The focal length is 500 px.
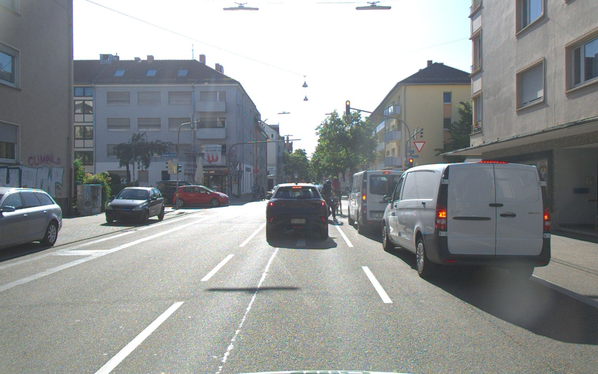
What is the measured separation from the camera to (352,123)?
65153mm

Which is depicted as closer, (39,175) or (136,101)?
(39,175)

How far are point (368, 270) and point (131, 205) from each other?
1407 centimetres

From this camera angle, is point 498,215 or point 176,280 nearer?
point 498,215

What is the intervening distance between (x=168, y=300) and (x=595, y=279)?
696 centimetres

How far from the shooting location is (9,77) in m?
19.3

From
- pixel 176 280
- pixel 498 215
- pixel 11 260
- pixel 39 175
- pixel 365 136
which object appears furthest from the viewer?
pixel 365 136

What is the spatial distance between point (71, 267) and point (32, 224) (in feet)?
11.9

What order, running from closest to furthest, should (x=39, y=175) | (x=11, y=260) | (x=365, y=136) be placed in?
(x=11, y=260) < (x=39, y=175) < (x=365, y=136)

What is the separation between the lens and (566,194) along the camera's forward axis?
1610cm

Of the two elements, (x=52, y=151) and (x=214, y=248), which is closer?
(x=214, y=248)

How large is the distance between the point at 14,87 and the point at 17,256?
10.4 meters

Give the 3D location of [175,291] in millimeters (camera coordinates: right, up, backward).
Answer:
(-1872, -1491, -7346)

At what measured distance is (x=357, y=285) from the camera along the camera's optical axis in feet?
25.6

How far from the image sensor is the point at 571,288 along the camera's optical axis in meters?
7.79

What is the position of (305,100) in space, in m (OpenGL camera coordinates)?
(0.10, 6.89, -43.40)

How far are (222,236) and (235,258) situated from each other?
4547 mm

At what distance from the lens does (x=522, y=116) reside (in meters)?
18.9

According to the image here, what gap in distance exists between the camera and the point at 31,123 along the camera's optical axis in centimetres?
2021

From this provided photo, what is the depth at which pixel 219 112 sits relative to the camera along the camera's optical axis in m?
56.2

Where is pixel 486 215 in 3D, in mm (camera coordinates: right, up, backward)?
(2798, -457, -7694)

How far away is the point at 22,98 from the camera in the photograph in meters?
19.5

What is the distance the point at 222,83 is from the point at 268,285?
50719 mm
